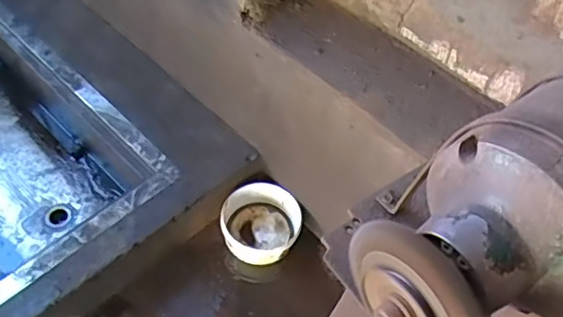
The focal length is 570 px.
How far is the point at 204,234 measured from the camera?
1.475 m

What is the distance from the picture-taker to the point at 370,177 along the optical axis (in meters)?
1.196

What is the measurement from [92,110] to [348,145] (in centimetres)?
81.5

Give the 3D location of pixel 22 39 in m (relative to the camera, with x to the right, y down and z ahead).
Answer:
(-0.819, -0.377, 1.791)

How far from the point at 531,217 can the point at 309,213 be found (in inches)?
44.12

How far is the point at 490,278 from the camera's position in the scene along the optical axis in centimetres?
38.8

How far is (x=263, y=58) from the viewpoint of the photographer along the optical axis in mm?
1254

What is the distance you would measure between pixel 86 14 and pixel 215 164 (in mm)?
760

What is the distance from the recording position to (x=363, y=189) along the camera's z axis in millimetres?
1243

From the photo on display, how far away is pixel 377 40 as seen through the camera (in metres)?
1.197

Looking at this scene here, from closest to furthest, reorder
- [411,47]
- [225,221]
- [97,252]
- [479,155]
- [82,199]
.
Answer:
[479,155], [411,47], [97,252], [225,221], [82,199]

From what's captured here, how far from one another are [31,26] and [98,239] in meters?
0.809

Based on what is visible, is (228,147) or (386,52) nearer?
(386,52)

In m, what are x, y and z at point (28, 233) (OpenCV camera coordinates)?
(-0.712, 0.211, 1.592)

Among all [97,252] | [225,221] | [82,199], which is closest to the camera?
[97,252]

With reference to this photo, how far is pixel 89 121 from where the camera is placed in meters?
1.610

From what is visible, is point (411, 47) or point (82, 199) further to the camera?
point (82, 199)

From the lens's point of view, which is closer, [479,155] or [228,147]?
[479,155]

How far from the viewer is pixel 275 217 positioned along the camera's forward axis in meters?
1.554

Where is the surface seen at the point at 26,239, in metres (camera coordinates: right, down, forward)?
(-0.712, 0.226, 1.578)

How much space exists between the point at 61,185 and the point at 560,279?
61.44 inches

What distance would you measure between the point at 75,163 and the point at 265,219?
64.5 cm

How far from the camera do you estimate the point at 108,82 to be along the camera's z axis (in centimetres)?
167.3
